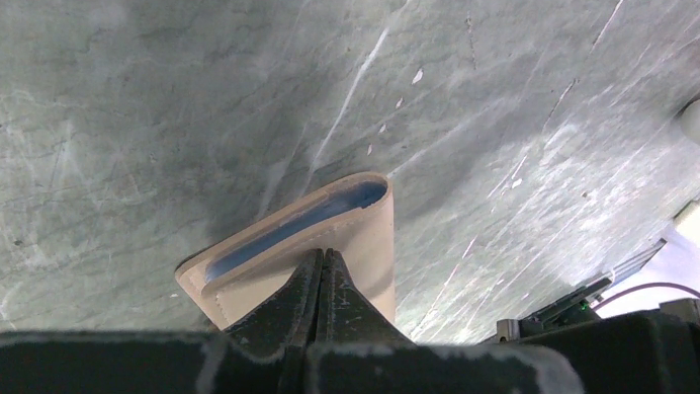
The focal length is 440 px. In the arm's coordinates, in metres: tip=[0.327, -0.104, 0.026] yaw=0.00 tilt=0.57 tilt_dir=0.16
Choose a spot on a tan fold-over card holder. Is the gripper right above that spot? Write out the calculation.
Tan fold-over card holder: at (339, 219)
Going straight down, the gripper lands at: (297, 220)
Error right in the image ≈ 0.008 m
Error up in the image ≈ 0.013 m
Image right, in the arm's axes = (cos(yaw), sin(yaw)) = (cos(0.00), sin(0.00)) = (1.000, 0.000)
Image up, in the arm's axes = (-sin(yaw), cos(yaw)) = (0.000, 1.000)
Move = error right · image right + error up · image up = 0.008 · (1.000, 0.000) + 0.013 · (0.000, 1.000) = (0.008, 0.013) m
Goal = tip + move = (0.327, -0.104) + (0.008, 0.013) = (0.335, -0.091) m
Distance to move = √(0.008² + 0.013²) = 0.015 m
Lined up (within 0.02 m)? 0.015 < 0.02, so yes
